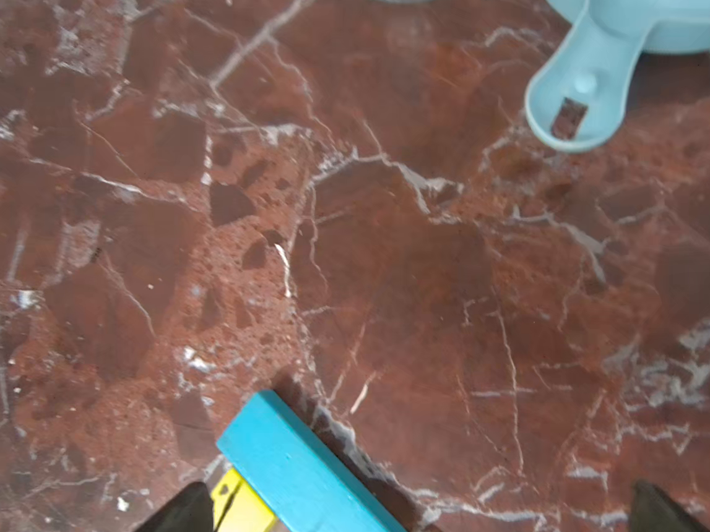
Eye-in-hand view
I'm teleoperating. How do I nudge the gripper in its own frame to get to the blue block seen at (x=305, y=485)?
Left 49 millimetres, then down 72 millimetres, then forward 58 millimetres.

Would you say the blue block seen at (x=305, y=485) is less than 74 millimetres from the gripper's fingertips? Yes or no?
No.

